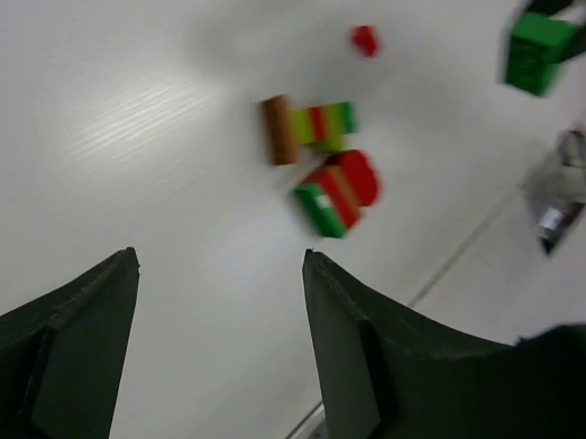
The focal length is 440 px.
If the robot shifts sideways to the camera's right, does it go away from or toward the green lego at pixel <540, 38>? toward
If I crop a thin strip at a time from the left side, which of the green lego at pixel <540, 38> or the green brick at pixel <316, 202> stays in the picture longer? the green lego
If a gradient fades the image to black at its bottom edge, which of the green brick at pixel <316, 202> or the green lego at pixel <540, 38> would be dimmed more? the green brick
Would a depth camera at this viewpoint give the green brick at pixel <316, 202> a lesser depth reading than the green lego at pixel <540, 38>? no
